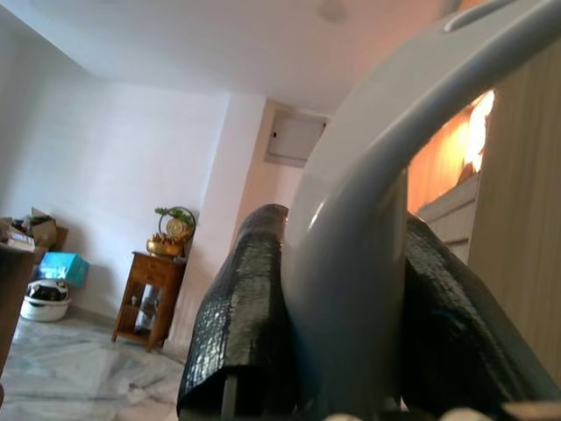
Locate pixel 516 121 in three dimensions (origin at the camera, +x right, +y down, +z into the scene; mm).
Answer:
(533, -191, 804)

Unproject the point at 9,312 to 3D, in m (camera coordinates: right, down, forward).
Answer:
(-0.738, 0.289, 0.951)

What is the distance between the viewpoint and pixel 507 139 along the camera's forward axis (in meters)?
0.803

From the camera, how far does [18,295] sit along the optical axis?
97.3 cm

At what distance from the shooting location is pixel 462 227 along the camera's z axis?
86.8cm

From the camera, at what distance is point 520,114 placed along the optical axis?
2.639 feet

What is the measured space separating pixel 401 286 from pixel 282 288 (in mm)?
20

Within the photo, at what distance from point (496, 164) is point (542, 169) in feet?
0.304

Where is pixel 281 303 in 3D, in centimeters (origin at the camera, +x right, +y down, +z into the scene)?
(0.0, 1.7, 6.0)

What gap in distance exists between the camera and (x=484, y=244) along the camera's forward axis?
0.773 metres

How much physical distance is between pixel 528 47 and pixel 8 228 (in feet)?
4.039

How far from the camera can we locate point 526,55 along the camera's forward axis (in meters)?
0.068

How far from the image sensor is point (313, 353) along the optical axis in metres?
0.060

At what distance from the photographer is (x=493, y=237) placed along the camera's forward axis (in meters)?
0.772

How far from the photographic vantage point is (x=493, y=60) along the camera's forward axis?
66 mm
